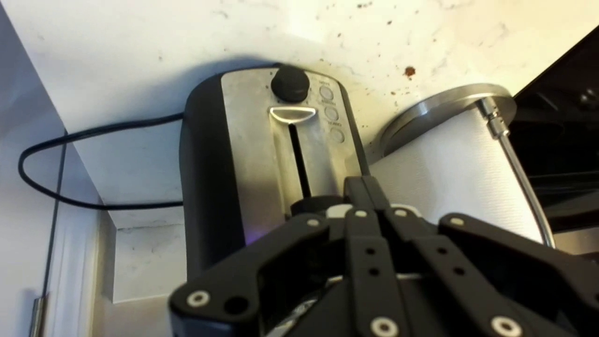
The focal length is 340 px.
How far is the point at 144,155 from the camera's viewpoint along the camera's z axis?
37.4 cm

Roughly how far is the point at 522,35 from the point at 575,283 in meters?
0.309

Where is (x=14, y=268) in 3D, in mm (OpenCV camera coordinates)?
(-411, 143, 491)

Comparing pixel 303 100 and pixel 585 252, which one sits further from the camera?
pixel 585 252

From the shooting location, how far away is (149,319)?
7.9 centimetres

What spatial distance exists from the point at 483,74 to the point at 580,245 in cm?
49.0

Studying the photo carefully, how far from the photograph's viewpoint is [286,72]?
0.842 feet

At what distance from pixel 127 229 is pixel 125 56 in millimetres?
362

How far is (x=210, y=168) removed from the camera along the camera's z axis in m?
0.242

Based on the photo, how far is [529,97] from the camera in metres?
0.846

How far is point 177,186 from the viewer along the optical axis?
450mm

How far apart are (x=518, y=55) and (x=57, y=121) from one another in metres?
0.705

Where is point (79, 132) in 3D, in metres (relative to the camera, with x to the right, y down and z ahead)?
(-0.206, -0.034, 0.320)

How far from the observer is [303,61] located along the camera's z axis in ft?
0.973

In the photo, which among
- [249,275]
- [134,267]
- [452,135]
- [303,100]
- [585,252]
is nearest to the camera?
[249,275]

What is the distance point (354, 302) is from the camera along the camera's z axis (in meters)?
0.076

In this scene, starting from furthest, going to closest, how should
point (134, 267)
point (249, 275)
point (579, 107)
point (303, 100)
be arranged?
point (579, 107) > point (134, 267) > point (303, 100) > point (249, 275)

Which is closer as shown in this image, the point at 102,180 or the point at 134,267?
the point at 102,180

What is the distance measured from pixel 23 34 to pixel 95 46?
0.135 ft

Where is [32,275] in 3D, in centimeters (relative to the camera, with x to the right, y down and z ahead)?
(-38.6, 15.3, 49.3)

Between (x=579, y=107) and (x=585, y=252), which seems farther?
(x=579, y=107)

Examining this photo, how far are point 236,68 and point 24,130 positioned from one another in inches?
20.34

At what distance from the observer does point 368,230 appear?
117mm
